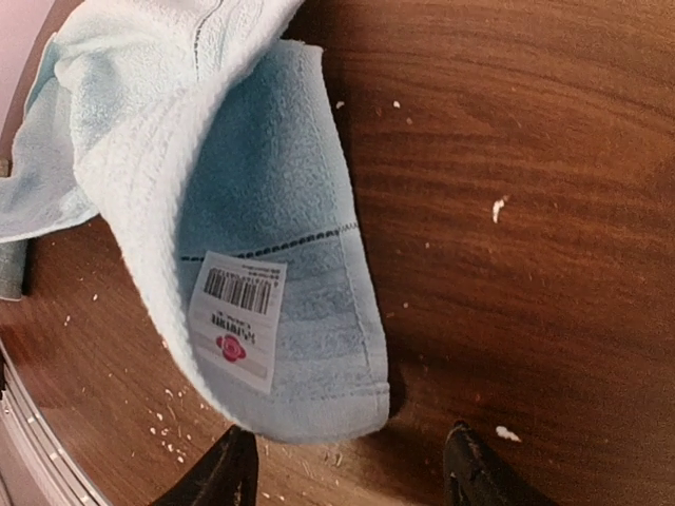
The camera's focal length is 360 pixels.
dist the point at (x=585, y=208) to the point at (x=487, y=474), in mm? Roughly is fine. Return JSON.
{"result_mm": 77}
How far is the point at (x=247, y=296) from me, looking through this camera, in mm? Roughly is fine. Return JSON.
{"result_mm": 110}
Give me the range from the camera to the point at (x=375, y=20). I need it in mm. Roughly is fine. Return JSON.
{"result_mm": 120}
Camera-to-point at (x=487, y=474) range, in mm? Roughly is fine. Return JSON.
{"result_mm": 61}
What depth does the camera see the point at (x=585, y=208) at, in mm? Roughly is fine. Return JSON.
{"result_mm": 88}
